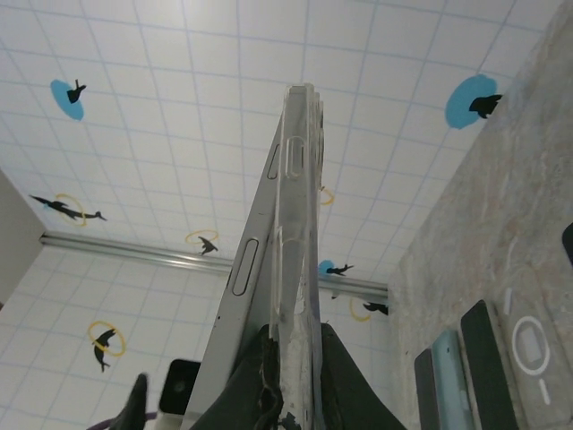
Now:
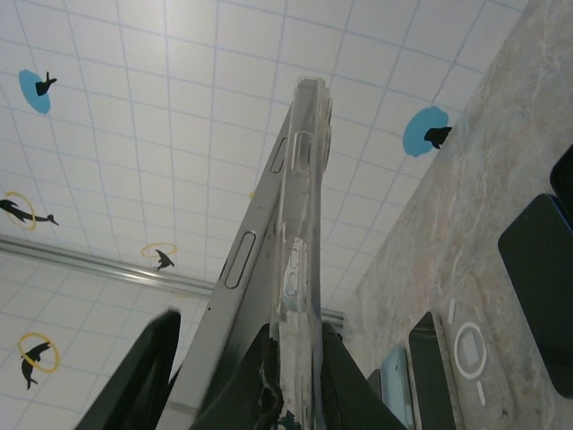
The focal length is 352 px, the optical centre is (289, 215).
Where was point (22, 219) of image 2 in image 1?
[73, 217]
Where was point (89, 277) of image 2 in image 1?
[140, 266]
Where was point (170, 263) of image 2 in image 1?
[214, 248]
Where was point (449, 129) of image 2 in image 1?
[499, 97]
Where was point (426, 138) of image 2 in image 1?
[472, 108]
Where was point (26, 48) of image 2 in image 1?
[53, 59]
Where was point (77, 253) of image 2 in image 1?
[126, 245]
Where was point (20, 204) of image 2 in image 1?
[69, 204]
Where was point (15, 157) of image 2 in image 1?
[59, 162]
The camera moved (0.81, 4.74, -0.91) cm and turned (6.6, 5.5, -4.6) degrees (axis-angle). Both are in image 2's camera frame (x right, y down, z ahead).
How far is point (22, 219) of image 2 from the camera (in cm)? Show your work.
In image 1: (73, 217)
Lens distortion: small
Corrected for the turn = (73, 217) rotated by (-6.6, -5.5, 4.6) degrees = (21, 239)
Disparity in y = 239 - 219 = 20 px
Pixels from centre = 239 - 215 = 24 px
Depth = (focal length * move down - pixels from centre * move ahead) / disparity = (352 * 4.74 - 24 * (-0.91)) / 20 = (1668.48 - (-21.84)) / 20 = 1690.32 / 20 = 84.5 cm
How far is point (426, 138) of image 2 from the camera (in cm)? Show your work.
In image 1: (472, 108)
Lens distortion: small
Corrected for the turn = (472, 108) rotated by (-6.6, -5.5, 4.6) degrees = (433, 167)
Disparity in y = 167 - 138 = 29 px
Pixels from centre = 167 - 215 = -48 px
Depth = (focal length * move down - pixels from centre * move ahead) / disparity = (352 * 4.74 - (-48) * (-0.91)) / 29 = (1668.48 - 43.68) / 29 = 1624.8 / 29 = 56.0 cm
